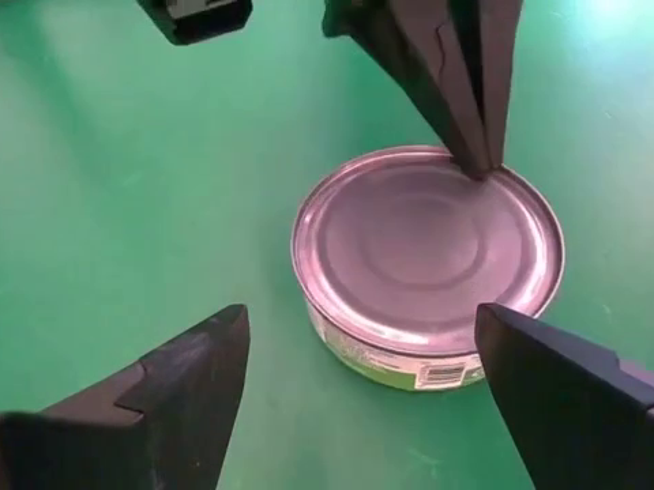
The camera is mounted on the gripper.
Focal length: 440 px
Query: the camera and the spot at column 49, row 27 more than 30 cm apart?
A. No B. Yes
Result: B
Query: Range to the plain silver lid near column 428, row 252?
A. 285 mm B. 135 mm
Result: B
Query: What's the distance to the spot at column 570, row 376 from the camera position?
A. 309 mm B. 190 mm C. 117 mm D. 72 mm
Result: D
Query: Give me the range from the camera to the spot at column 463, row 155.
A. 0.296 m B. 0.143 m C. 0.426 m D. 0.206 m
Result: B
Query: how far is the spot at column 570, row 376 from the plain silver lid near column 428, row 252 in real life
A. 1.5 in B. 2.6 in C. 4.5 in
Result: B
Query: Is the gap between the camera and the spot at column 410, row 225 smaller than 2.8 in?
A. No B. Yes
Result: A
